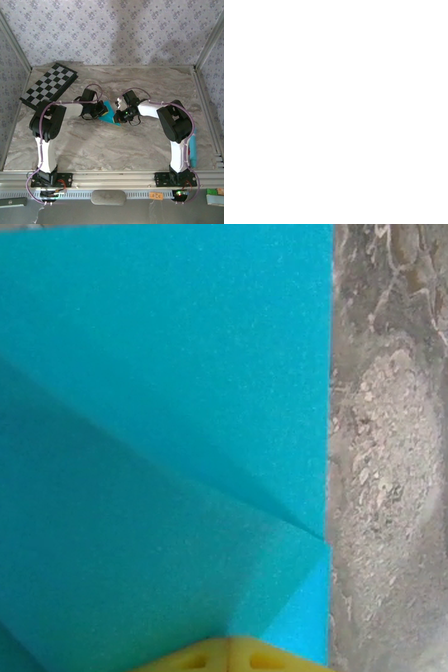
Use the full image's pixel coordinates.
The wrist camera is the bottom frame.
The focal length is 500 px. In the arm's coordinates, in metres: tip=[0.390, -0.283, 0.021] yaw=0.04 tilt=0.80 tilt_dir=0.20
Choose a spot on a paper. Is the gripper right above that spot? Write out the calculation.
Paper: at (61, 428)
Spot straight below the gripper: (217, 660)
Error right in the picture ≈ -0.027 m
Error up in the picture ≈ 0.050 m
Picture right, in the arm's axes = (cos(yaw), sin(yaw)) = (cos(0.04), sin(0.04)) = (0.999, 0.040)
Picture up, in the arm's axes = (-sin(yaw), cos(yaw)) = (-0.040, 0.999)
Move = error right * picture right + error up * picture up = -0.027 * (0.999, 0.040) + 0.050 * (-0.040, 0.999) = (-0.029, 0.049) m
Goal = tip + move = (0.390, -0.283) + (-0.029, 0.049) = (0.361, -0.234) m
Distance to move = sqrt((-0.029)^2 + 0.049^2) = 0.057 m
Lined up (within 0.02 m)? 0.057 >= 0.02, so no
